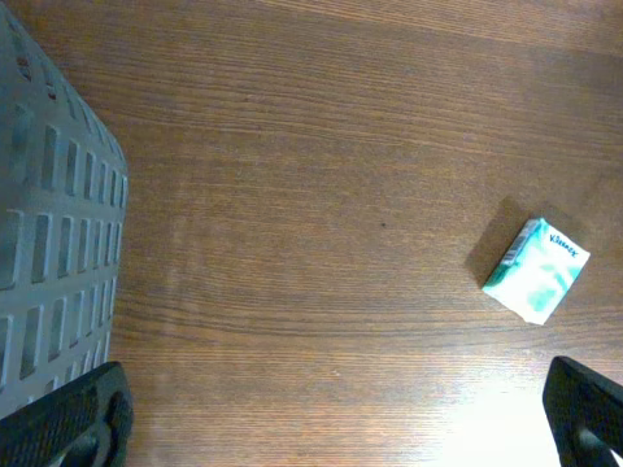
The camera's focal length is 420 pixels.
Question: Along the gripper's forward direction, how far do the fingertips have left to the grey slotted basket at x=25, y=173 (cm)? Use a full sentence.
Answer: The along-axis distance from the fingertips to the grey slotted basket at x=25, y=173 works out to 7.2 cm.

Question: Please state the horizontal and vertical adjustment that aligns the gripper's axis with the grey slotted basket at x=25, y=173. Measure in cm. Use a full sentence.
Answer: You point straight at the grey slotted basket at x=25, y=173 after moving 11.1 cm to the left and 2.7 cm up.

